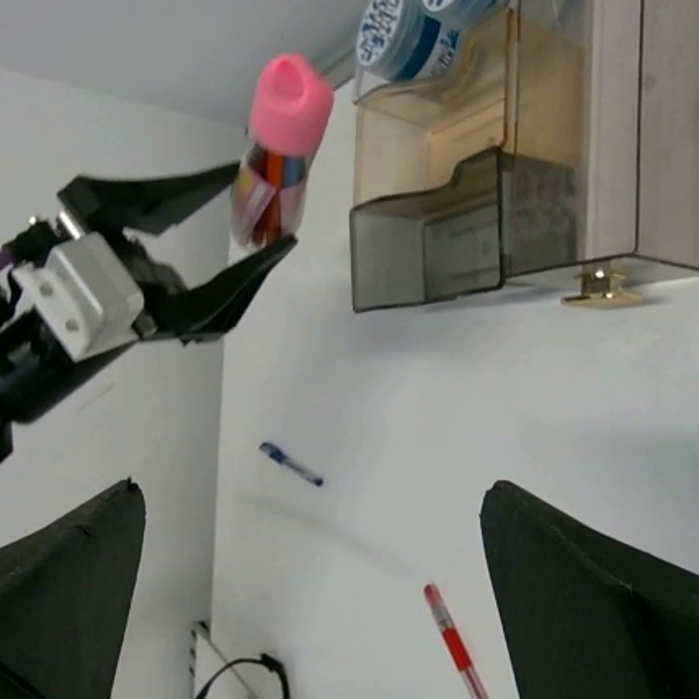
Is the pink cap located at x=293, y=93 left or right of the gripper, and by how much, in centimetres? 1.1 cm left
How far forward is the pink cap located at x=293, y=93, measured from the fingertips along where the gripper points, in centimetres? 25.6 cm
